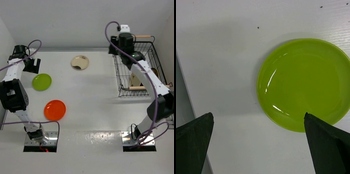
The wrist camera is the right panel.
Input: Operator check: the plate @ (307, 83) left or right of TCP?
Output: right
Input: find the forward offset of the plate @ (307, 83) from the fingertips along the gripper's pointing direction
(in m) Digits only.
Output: 0.096
